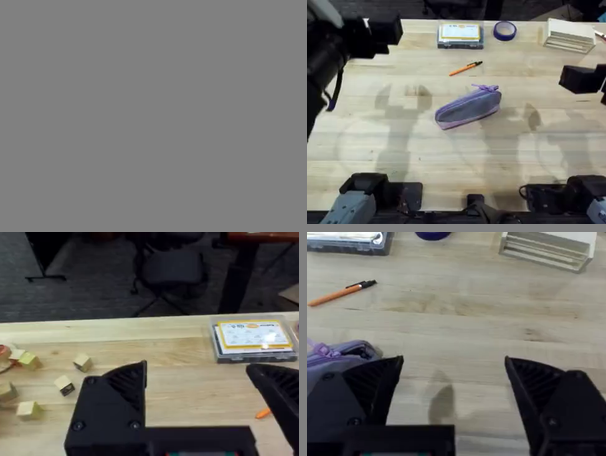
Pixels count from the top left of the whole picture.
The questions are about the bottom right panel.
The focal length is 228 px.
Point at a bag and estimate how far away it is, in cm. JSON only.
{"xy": [309, 378], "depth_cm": 34.5}
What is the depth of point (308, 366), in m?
0.336
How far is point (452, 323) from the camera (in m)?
0.463
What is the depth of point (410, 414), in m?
0.407
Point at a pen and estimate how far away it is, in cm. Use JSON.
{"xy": [342, 292], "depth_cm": 47.9}
